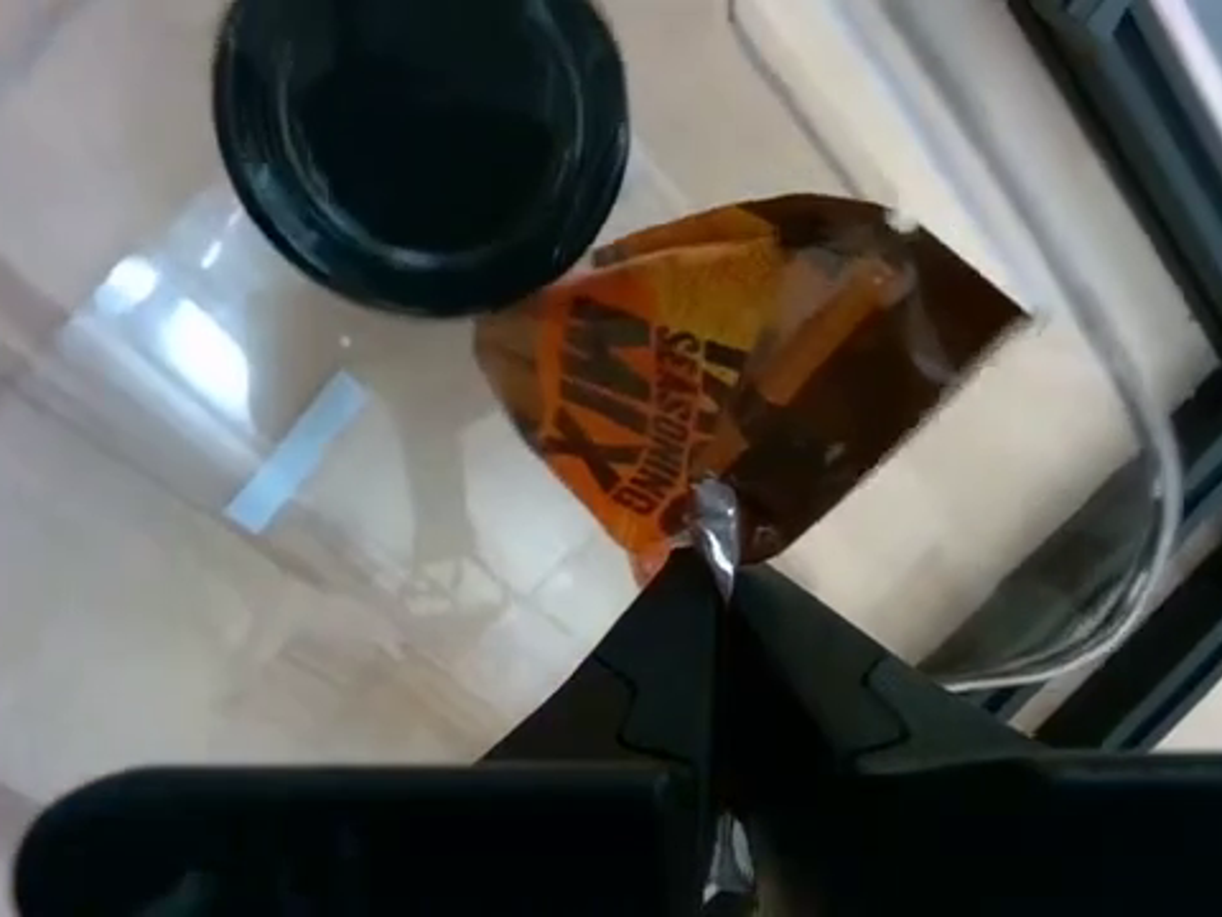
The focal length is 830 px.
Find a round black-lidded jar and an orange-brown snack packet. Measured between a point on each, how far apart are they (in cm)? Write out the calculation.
Round black-lidded jar: pixel (426, 131), depth ≈ 9.0 cm
Orange-brown snack packet: pixel (770, 329), depth ≈ 9.8 cm
Gap in the image plane ≈ 4.3 cm
Depth gap = 9.8 - 9.0 = 0.8 cm
Straight-line distance = √(gap in the image plane² + depth gap²) = √(4.3² + 0.8²) = 4.4 cm
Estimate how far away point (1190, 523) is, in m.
0.250
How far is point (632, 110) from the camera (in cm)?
19.7
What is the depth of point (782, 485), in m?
0.102
